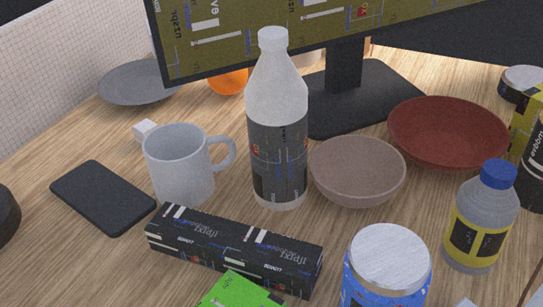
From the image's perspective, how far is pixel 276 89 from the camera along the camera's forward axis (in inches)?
18.00

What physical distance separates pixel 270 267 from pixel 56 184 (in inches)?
13.18

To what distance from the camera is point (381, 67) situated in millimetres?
796

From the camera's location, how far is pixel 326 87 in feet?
2.46

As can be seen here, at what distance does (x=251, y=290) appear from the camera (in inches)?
17.79

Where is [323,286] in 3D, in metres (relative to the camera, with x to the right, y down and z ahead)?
(0.056, 0.142, 0.479)

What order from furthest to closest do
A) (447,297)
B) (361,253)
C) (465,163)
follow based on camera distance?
(465,163) → (447,297) → (361,253)

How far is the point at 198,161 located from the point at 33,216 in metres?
0.23

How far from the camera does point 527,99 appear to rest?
1.870 feet

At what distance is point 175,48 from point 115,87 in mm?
269

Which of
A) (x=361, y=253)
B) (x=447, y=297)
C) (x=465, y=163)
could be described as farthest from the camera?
(x=465, y=163)

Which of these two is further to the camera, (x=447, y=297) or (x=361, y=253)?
(x=447, y=297)

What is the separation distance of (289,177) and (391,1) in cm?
32.7

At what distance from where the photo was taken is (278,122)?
47.3 cm

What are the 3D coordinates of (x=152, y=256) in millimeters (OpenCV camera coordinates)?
(-137, 119, 519)

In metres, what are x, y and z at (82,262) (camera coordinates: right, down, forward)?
(-0.216, 0.125, 0.518)

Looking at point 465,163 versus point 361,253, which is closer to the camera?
point 361,253

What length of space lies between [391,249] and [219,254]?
183 mm

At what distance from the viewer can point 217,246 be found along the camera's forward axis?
47.8cm

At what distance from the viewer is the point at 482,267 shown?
470mm

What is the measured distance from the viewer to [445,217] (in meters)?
0.54

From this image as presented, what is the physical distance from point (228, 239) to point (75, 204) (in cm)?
22.6
